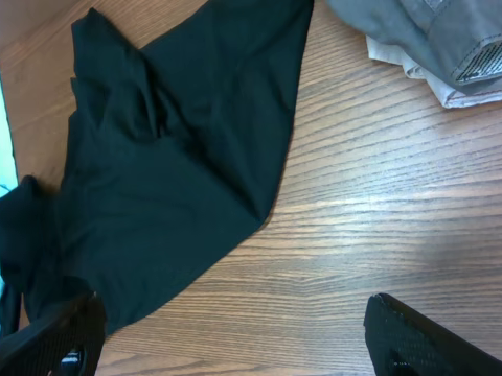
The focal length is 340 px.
Q: How far is the black garment at (180,130) beyond where the jaws currently end, along the gripper axis? Roughly is fine. Spell it out.
A: Thirty-three centimetres
Q: Should the hand be moved left or right to match up with the black garment at (180,130)?
A: Left
